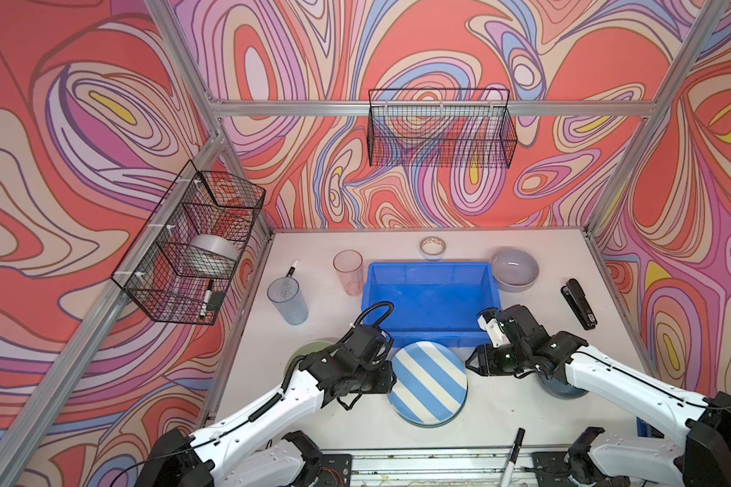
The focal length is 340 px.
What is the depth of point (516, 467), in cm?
75.6
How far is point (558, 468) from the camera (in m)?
0.747
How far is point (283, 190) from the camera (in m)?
1.141
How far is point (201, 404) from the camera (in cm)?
87.9
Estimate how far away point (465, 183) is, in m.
1.147
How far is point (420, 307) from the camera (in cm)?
103.3
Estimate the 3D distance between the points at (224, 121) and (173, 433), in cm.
84.6
